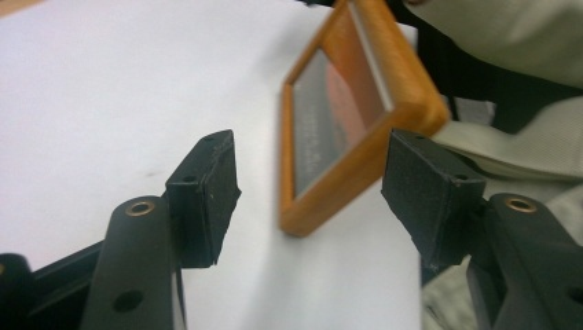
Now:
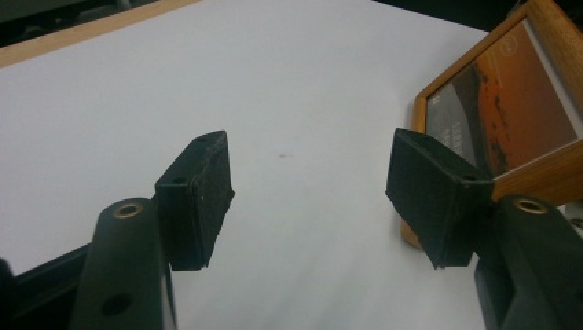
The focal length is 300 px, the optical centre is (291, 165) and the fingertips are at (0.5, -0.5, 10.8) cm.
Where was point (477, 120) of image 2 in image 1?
[326, 102]
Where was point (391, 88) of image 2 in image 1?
[258, 78]
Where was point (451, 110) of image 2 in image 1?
[308, 95]
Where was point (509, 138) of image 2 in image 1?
[346, 116]
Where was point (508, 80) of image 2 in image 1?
[344, 60]
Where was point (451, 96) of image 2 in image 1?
[308, 81]
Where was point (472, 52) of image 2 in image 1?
[318, 34]
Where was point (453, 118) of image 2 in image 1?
[309, 103]
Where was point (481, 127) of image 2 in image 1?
[328, 108]
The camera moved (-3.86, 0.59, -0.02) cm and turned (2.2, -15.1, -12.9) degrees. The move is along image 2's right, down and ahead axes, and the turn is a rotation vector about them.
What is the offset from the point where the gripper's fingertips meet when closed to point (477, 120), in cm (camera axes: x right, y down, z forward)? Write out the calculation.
Same point in image 1: (326, 102)
Lens distortion: small
With the camera's turn undone = (326, 102) rotated by (-2.2, 15.1, 12.9) degrees = (423, 129)
Parallax in x = 423 − 477 = -54 px
Pixels from centre = 423 − 291 = 132 px
Depth = (focal length × move right − pixels from centre × move ahead) ÷ parallax = (300 × (-3.86) − 132 × (-0.02)) ÷ (-54) = (-1158 − (-2.64)) ÷ (-54) = -1155.36 ÷ (-54) = 21.4 cm
Right of the camera ≈ 13.4 cm
Down from the camera ≈ -3.3 cm
Offset = (right, down, depth) − fingertips = (13.4, -3.3, 21.4) − (0.5, -0.5, 10.8) = (12.9, -2.8, 10.6) cm
If I closed now, would that point be between the fingertips? no
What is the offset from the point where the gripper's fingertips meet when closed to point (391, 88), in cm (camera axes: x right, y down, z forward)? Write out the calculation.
Same point in image 1: (258, 78)
Lens distortion: small
With the camera's turn undone = (258, 78) rotated by (-2.2, 15.1, 12.9) degrees = (356, 93)
Parallax in x = 356 − 391 = -35 px
Pixels from centre = 356 − 291 = 65 px
Depth = (focal length × move right − pixels from centre × move ahead) ÷ parallax = (300 × (-3.86) − 65 × (-0.02)) ÷ (-35) = (-1158 − (-1.3)) ÷ (-35) = -1156.7 ÷ (-35) = 33.0 cm
Right of the camera = (x − centre x) × depth ÷ focal length = (391 − 291) × 33.0 ÷ 300 = 11.0 cm
Down from the camera = (y − centre y) × depth ÷ focal length = (88 − 165) × 33.0 ÷ 300 = -8.5 cm
Offset = (right, down, depth) − fingertips = (11.0, -8.5, 33.0) − (0.5, -0.5, 10.8) = (10.5, -8.0, 22.2) cm
If I closed now, would that point be between the fingertips? no
